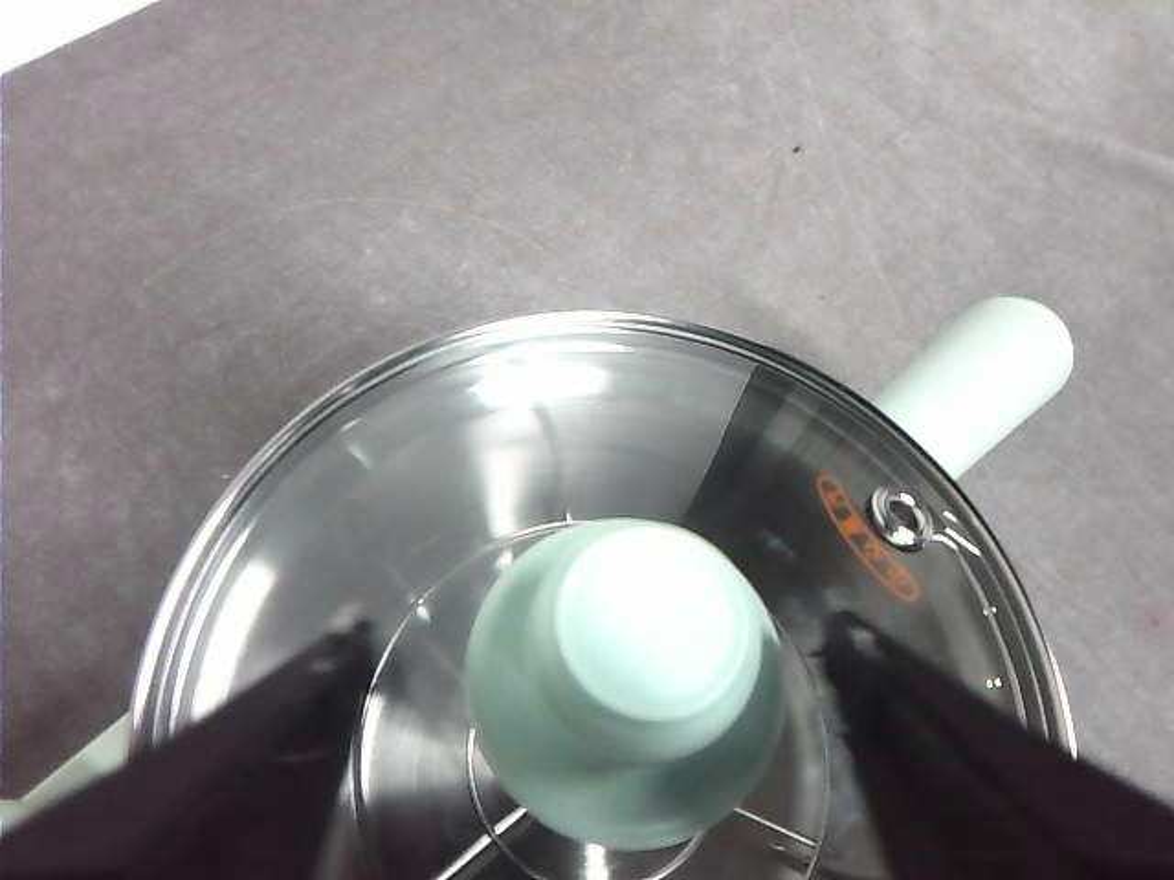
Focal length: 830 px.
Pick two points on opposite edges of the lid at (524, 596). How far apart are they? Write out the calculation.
Real size ≈ 15.4 cm
Opposite edges: (166, 596), (1024, 596)
Size in pixels = 1024 - 166 = 858 px
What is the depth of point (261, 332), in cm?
34.0
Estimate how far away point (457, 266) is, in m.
0.364
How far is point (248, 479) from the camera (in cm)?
15.2
